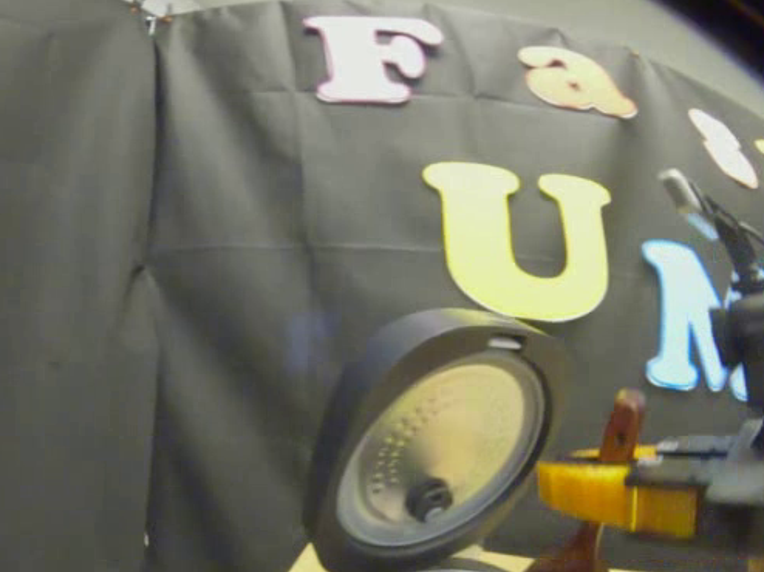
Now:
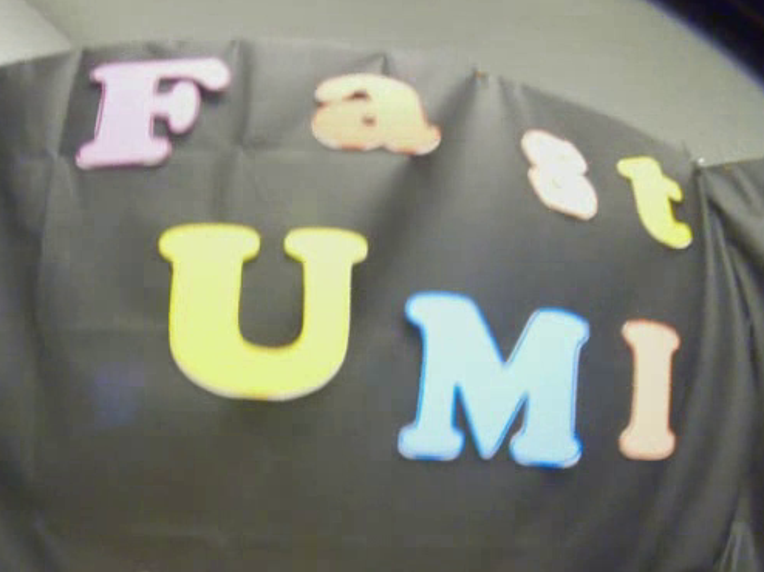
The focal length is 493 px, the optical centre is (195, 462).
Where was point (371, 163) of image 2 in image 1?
[588, 121]
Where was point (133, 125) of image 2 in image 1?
[367, 69]
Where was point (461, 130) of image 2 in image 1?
[644, 101]
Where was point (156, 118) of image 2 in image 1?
[387, 64]
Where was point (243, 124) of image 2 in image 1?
[470, 77]
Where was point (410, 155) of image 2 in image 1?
[618, 118]
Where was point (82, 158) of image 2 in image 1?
[324, 94]
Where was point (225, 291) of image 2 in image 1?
[495, 221]
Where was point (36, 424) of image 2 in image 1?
[312, 343]
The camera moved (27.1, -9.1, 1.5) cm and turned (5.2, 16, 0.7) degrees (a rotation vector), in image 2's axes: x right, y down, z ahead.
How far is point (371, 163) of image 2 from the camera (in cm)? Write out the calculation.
Same point in image 1: (588, 121)
Lens distortion: too large to triangulate
Depth by eye: about 72.5 cm
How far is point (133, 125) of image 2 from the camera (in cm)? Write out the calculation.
Same point in image 1: (367, 69)
Lens distortion: too large to triangulate
Depth by eye: about 78.5 cm
